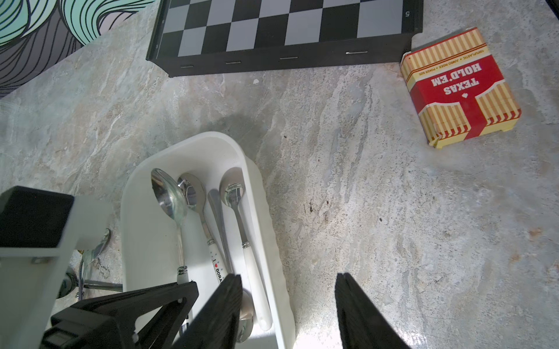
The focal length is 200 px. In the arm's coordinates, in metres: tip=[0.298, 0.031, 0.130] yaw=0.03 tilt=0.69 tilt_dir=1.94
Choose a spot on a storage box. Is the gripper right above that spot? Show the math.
Storage box: at (464, 103)
Spot straight below the gripper: (315, 243)
Offset right in the image: about 0.142 m
Offset up in the image: about 0.124 m
Image right, in the arm's axes = (cos(yaw), sin(yaw)) = (cos(0.03), sin(0.03)) = (1.000, 0.030)
Image up, in the arm's axes = (-sin(yaw), cos(yaw)) = (-0.030, 1.000)
Move = offset right * image right + offset up * image up = 0.142 * (1.000, 0.030) + 0.124 * (-0.030, 1.000) = (0.138, 0.128) m
New position = tip + move = (0.298, 0.031) + (0.138, 0.128) = (0.436, 0.159) m
Length of the move = sqrt(0.138^2 + 0.128^2) = 0.188 m
Lined up (within 0.02 m)? 0.188 >= 0.02, so no
